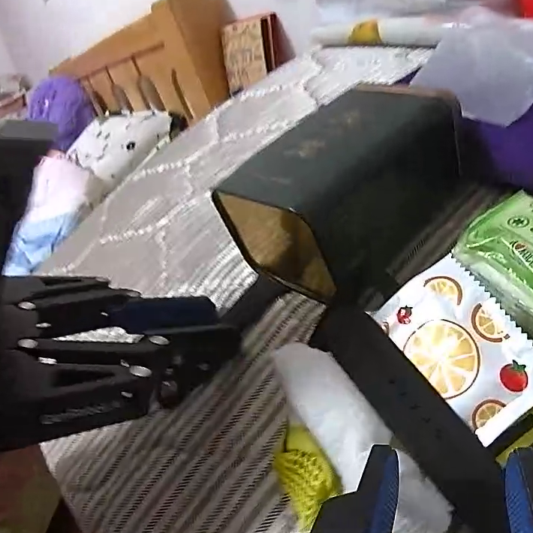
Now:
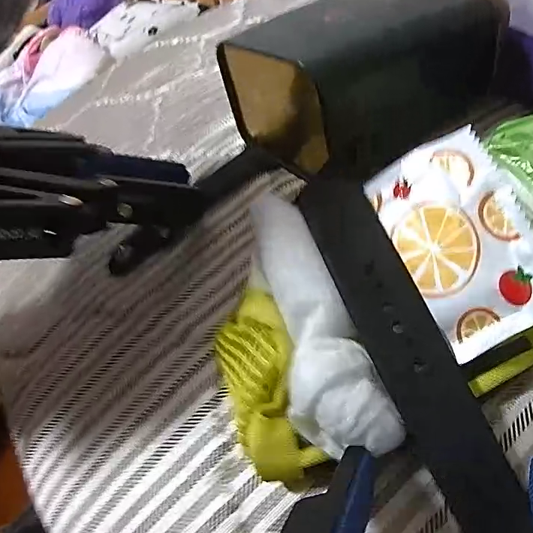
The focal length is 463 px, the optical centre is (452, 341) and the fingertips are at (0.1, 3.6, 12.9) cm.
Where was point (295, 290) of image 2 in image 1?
[330, 417]
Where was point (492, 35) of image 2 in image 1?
[449, 133]
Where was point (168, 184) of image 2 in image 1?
[206, 327]
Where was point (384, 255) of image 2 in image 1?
[402, 369]
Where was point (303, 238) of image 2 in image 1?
[328, 370]
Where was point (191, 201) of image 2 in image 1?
[228, 338]
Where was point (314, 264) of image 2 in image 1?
[343, 390]
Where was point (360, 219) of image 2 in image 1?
[375, 342]
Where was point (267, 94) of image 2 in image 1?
[265, 231]
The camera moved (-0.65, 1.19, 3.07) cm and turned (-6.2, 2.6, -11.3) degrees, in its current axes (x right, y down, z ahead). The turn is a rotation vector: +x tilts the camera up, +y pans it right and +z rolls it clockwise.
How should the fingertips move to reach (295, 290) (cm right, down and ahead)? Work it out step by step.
Same point in image 1: (330, 417)
Lens distortion: too large to triangulate
Depth ~ 11.3 cm
Right of the camera ~ -4.0 cm
Down from the camera ~ -1.3 cm
Offset = (right, down, depth) - fingertips = (-4.0, -1.3, 11.3) - (0.1, 3.6, 12.9) = (-4.1, -4.9, -1.6) cm
Is that point where the fingertips would close? no
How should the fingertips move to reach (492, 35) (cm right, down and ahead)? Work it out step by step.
Same point in image 1: (449, 133)
Lens distortion: too large to triangulate
Depth ~ 18.6 cm
Right of the camera ~ 1.9 cm
Down from the camera ~ -14.7 cm
Offset = (right, down, depth) - fingertips = (1.9, -14.7, 18.6) - (0.1, 3.6, 12.9) = (1.8, -18.3, 5.7) cm
Is that point where the fingertips would close? no
